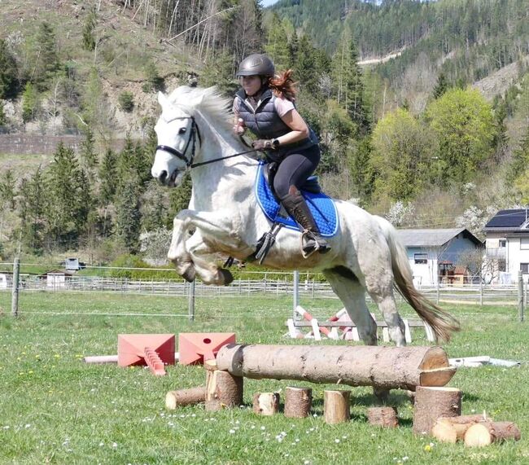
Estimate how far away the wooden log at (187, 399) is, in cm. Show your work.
Edge pixels: (164, 401), (205, 394)
Physical size ~ 38.8 cm
Apparent size = sqrt((205 - 164)**2 + (401 - 394)**2) = 42 px
Focal length ~ 760 px
Distance from the camera = focal length * physical size / apparent size = 760 * 38.8 / 42 = 702.1 cm
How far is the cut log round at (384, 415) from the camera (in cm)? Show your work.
Edge pixels: (367, 417), (397, 417)
Physical size ~ 25.8 cm
Apparent size = 397 - 367 = 30 px
Distance from the camera = focal length * physical size / apparent size = 760 * 25.8 / 30 = 653.6 cm
